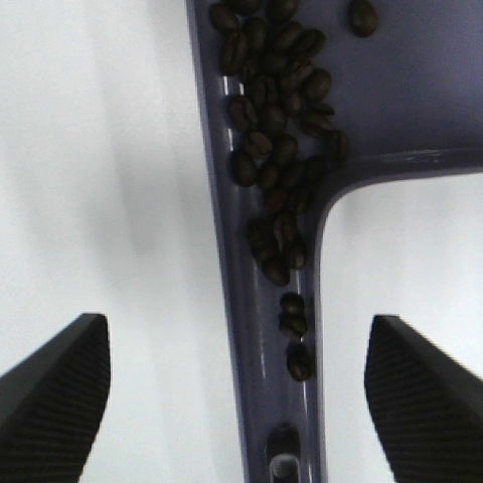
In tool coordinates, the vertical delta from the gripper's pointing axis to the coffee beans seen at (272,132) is 1.7 inches up.
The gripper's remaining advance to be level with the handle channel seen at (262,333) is 1.9 inches.
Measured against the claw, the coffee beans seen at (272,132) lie right.
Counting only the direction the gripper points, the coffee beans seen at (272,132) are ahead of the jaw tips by 2.0 inches.
